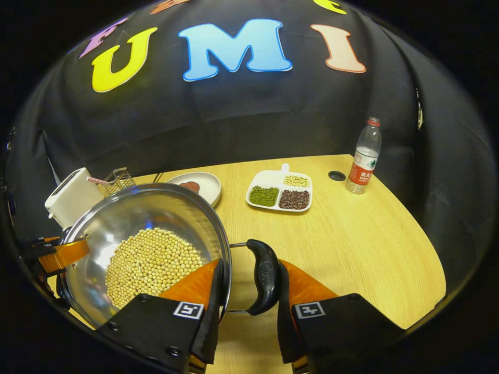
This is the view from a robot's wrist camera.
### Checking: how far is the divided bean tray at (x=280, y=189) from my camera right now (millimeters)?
Its depth is about 417 mm.

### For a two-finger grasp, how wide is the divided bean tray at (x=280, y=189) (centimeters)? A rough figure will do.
17 cm wide.

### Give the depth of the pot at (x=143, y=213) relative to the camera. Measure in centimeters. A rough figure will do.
23 cm.

